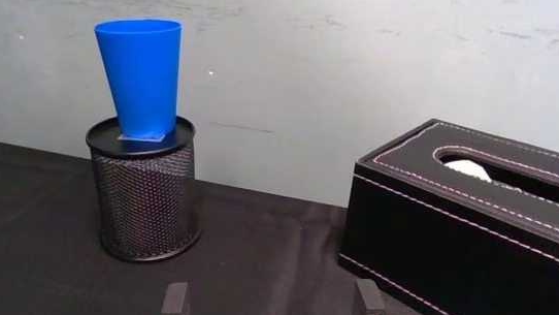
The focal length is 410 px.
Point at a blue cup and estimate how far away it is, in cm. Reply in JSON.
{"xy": [140, 50], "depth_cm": 27.6}
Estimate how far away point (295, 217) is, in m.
0.382
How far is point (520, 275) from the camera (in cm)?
22.4
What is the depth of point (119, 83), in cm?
29.3
